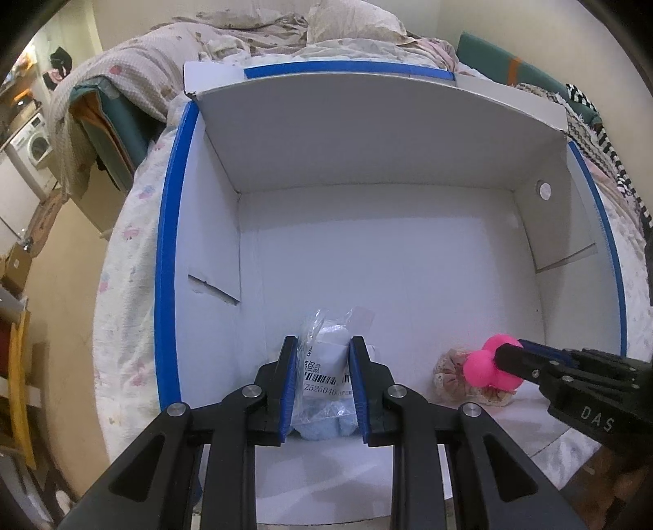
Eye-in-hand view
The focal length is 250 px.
What distance separates the bagged blue plush located at column 324, row 391 from the camera, in cm?

13.2 cm

What distance separates the point at column 262, row 398 from the camera, in cm?

7.6 cm

What distance separates the bed located at column 122, row 285 from the camera, in cm?

21.1 cm

